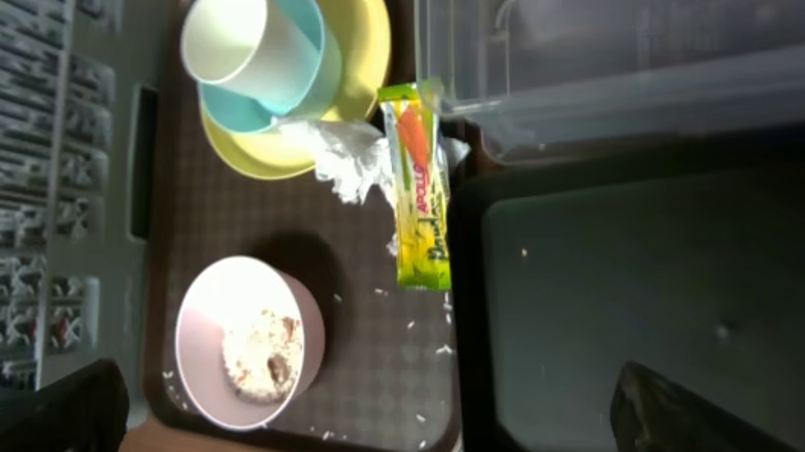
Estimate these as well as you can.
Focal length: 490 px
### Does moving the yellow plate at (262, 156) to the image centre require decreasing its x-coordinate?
No

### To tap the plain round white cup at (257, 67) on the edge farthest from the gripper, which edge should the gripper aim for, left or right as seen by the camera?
Left

